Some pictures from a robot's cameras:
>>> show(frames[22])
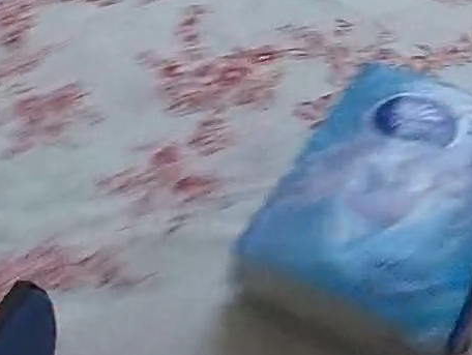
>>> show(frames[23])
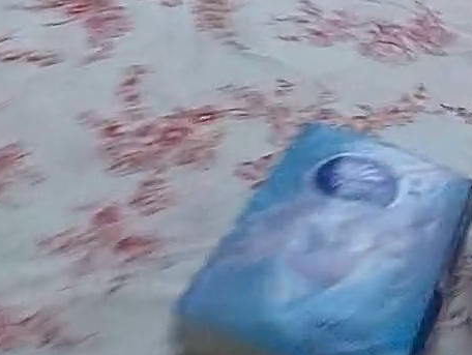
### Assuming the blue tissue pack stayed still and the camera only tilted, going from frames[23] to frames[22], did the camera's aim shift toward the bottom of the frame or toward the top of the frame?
toward the bottom of the frame

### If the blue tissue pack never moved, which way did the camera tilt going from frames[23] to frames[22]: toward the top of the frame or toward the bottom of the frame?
toward the bottom of the frame

